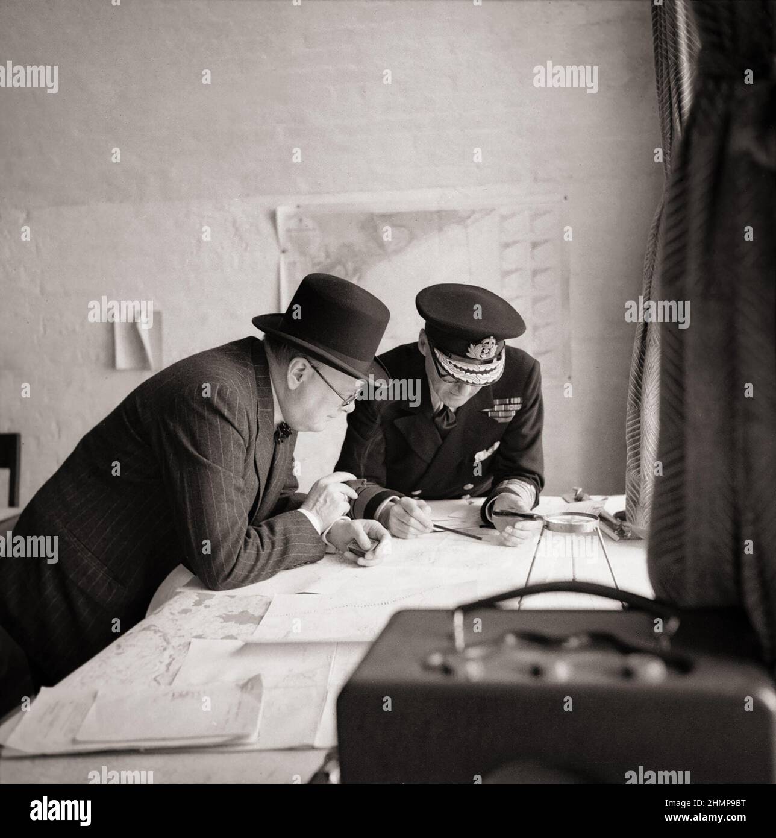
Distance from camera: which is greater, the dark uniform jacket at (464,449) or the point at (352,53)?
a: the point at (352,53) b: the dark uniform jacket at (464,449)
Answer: a
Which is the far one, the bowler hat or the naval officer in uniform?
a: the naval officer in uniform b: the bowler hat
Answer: a
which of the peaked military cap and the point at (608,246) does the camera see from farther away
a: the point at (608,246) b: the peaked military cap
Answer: a
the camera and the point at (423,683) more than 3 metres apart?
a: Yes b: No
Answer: b
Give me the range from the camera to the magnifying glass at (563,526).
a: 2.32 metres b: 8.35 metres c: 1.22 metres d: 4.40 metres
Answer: a
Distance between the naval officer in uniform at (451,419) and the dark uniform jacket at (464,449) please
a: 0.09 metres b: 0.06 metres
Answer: a
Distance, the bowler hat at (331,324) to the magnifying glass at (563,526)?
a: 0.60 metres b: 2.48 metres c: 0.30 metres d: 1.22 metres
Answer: a
